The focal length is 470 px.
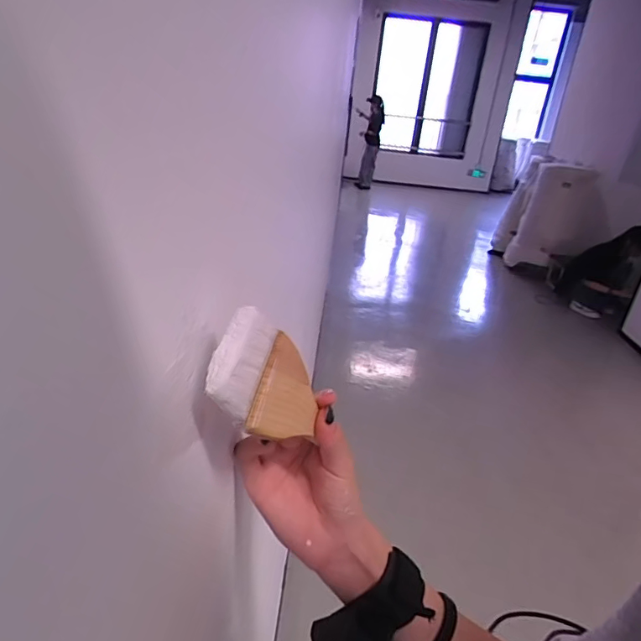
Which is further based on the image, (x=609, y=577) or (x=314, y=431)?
(x=609, y=577)

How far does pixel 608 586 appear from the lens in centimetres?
159.5

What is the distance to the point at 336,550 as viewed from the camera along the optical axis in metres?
0.319

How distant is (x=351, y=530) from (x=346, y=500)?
2.7cm

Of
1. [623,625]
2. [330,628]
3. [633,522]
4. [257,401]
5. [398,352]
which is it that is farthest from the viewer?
[398,352]

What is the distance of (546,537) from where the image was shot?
5.805 feet

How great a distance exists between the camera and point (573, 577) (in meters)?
1.625

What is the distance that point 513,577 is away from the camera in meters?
1.631

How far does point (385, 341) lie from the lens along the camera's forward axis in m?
2.879

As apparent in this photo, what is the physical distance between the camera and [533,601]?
1571 mm

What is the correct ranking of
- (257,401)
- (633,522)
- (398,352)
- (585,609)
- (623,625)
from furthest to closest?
(398,352)
(633,522)
(585,609)
(623,625)
(257,401)

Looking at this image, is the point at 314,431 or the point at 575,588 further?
the point at 575,588

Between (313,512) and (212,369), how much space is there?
18.5 cm

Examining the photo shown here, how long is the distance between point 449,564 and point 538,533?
1.324 ft

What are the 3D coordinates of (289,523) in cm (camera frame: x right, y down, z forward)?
(-2.2, 13.9, 31.9)

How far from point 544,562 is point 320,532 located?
1740 millimetres

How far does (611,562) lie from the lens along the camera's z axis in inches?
65.55

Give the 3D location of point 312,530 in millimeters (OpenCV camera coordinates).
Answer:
(-5, 144, 320)

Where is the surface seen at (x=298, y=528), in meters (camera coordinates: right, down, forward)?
(-0.015, 0.143, 0.319)

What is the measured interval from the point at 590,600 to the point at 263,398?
187.0cm

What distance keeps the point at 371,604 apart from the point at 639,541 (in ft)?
6.233

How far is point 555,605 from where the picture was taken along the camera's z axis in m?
1.551

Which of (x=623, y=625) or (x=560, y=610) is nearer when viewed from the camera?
(x=623, y=625)
